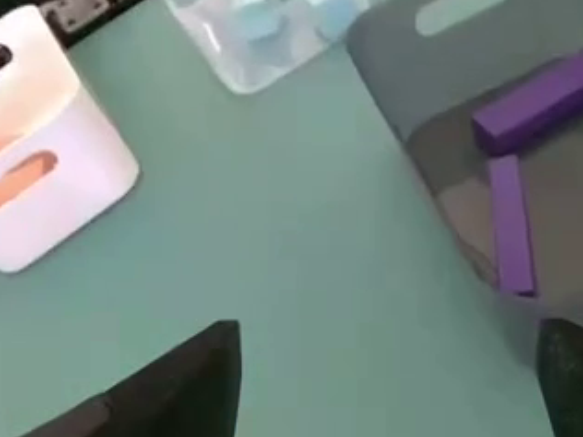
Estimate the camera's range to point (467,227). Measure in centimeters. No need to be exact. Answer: 30 centimeters
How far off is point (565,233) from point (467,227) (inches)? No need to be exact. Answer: 2 inches
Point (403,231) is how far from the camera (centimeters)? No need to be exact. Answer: 31 centimeters
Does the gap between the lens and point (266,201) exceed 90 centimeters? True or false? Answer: false
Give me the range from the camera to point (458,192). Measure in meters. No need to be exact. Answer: 0.31 meters
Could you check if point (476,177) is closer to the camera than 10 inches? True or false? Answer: false
